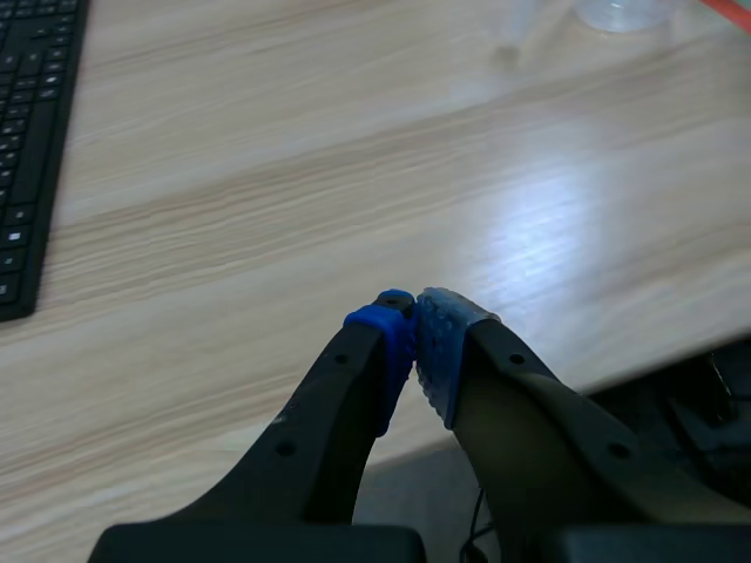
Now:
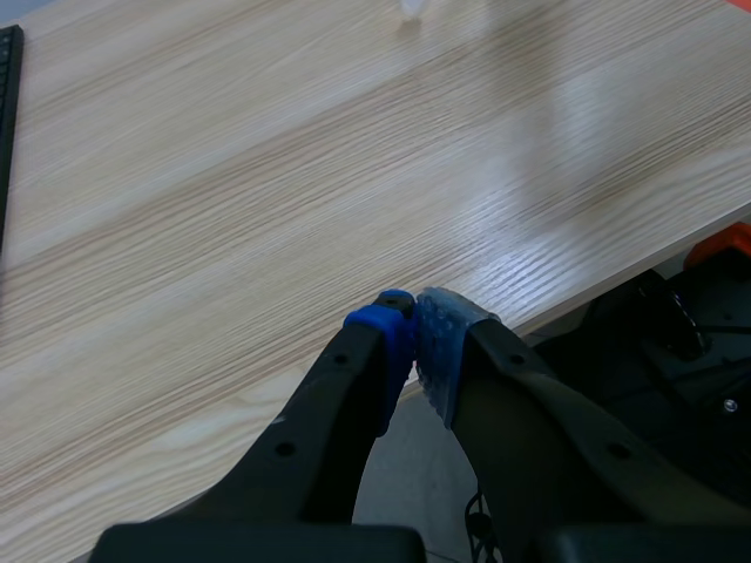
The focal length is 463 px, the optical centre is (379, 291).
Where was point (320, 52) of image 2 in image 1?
[411, 60]
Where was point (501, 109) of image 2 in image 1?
[598, 153]
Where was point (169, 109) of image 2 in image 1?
[246, 90]
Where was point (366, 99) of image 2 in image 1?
[458, 117]
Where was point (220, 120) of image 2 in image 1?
[300, 110]
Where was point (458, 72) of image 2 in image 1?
[554, 107]
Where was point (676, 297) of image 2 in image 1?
[714, 363]
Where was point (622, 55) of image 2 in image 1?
[724, 120]
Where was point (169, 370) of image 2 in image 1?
[232, 364]
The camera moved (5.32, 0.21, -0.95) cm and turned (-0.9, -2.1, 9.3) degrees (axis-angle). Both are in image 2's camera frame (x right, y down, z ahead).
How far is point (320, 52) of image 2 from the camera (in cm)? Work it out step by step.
In image 1: (411, 60)
Lens distortion: small
Without the rotation = (411, 60) rotated by (0.9, 2.1, -9.3) degrees = (390, 47)
Shift in x = 390 - 320 = 70 px
Pixels from centre = 390 - 379 = 11 px
Depth = (focal length * move right - pixels from centre * move ahead) / shift = (463 * 5.32 - 11 * (-0.95)) / 70 = (2463.16 - (-10.45)) / 70 = 2473.61 / 70 = 35.3 cm
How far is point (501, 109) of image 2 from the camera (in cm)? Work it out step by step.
In image 1: (598, 153)
Lens distortion: small
Without the rotation = (598, 153) rotated by (0.9, 2.1, -9.3) degrees = (594, 107)
Shift in x = 594 - 501 = 93 px
Pixels from centre = 594 - 379 = 215 px
Depth = (focal length * move right - pixels from centre * move ahead) / shift = (463 * 5.32 - 215 * (-0.95)) / 93 = (2463.16 - (-204.25)) / 93 = 2667.41 / 93 = 28.7 cm
